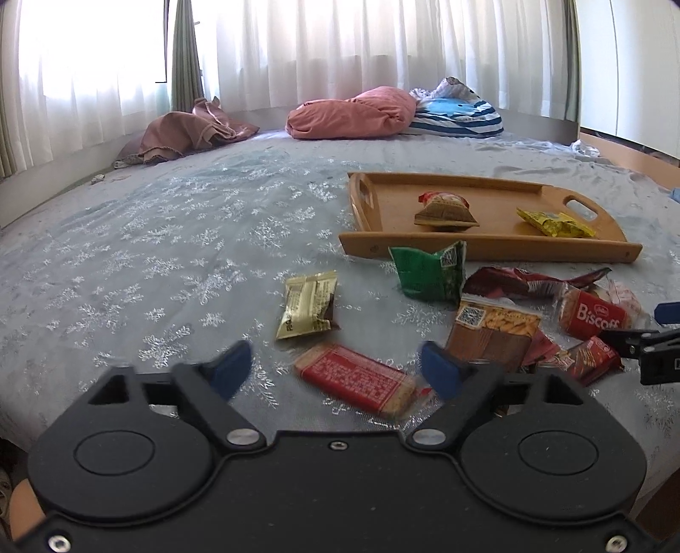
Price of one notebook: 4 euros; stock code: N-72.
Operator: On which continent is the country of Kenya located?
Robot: Kenya is located in Africa.
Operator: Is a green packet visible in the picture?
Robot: Yes, it is.
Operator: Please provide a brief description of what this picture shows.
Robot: The picture shows several packaged snacks and a wooden tray on a bed with a grey patterned cover, seen from behind a black gripper, with curtained windows in the background.
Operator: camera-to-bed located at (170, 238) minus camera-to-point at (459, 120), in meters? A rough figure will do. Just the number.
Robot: -0.86
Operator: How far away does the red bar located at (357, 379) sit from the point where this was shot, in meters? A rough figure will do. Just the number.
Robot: 0.16
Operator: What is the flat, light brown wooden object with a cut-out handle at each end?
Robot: It is a serving tray.
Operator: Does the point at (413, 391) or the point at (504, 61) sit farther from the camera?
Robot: point at (504, 61)
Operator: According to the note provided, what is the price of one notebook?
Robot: 4 euros.
